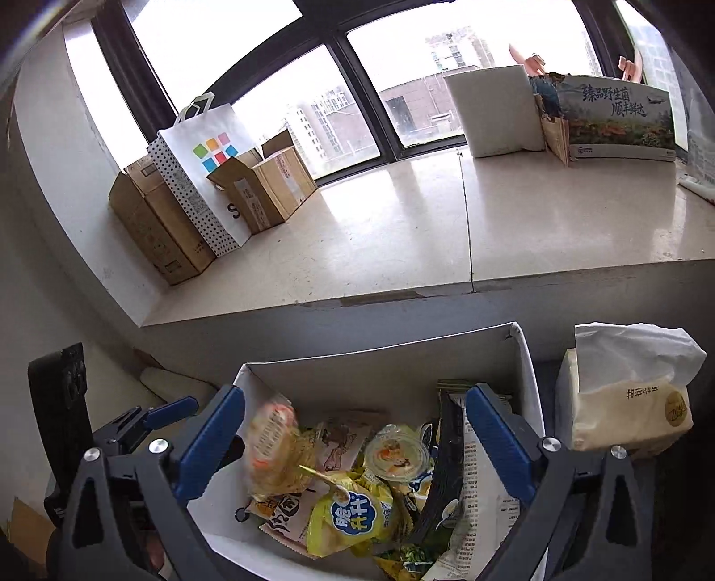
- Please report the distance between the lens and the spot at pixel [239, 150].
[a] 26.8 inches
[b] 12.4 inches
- a
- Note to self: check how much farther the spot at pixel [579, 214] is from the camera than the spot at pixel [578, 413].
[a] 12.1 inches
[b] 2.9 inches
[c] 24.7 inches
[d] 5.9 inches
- b
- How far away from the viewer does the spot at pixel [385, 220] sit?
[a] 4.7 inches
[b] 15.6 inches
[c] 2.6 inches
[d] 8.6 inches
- b
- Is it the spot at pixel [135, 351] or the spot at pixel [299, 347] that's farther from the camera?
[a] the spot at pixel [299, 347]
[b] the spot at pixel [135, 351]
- b
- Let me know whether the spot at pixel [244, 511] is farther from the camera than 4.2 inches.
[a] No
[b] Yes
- b
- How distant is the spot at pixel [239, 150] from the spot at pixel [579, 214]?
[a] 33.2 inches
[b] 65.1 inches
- a
